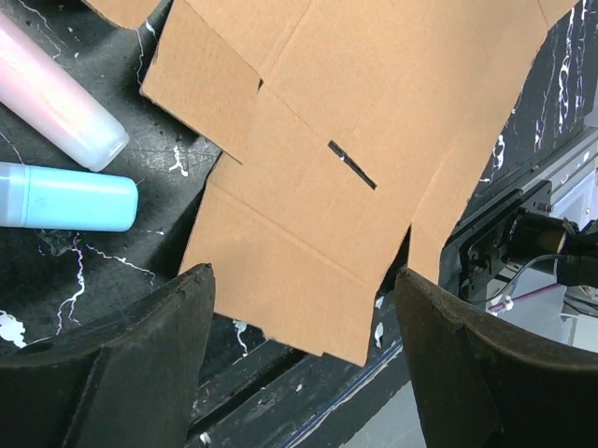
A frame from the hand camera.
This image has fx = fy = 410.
Is your hand currently to the right of the slit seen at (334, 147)? Write 1 for yes and 0 for no.
0
Answer right or left: which side of the brown cardboard paper box seen at (350, 93) is the gripper on in the image?
left
